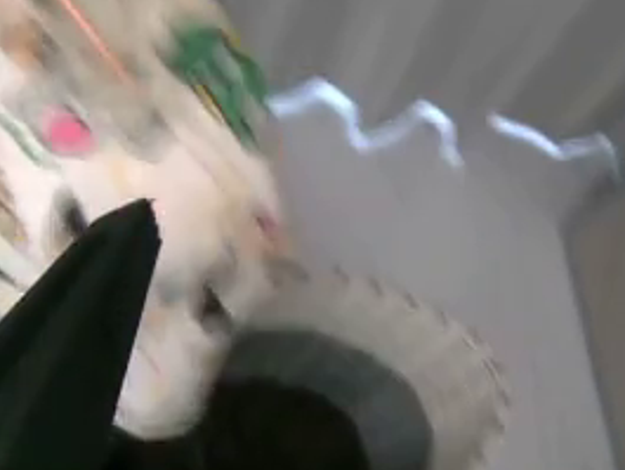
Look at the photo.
Between point (564, 388) and point (265, 445), the nearer to the camera turns out to be point (265, 445).
The camera sees point (475, 149) at a depth of 1.45 m.
The extra depth of point (442, 235) over point (229, 400) is 0.32 m.
Point (291, 116) appears at a camera distance of 1.38 m.
The actual distance between point (229, 400) and point (564, 388) is close to 0.60 m.
The camera sees point (621, 322) at a depth of 1.28 m.
